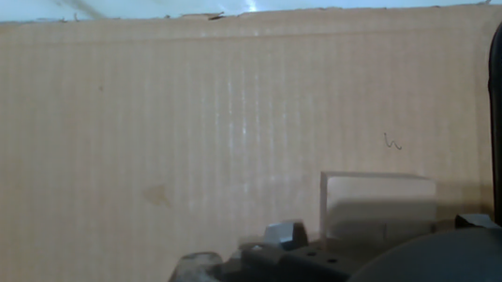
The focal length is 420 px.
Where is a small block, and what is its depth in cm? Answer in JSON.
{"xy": [378, 205], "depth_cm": 21.4}
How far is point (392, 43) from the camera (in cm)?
25.2
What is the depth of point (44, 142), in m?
0.245
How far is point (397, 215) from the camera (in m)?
0.213
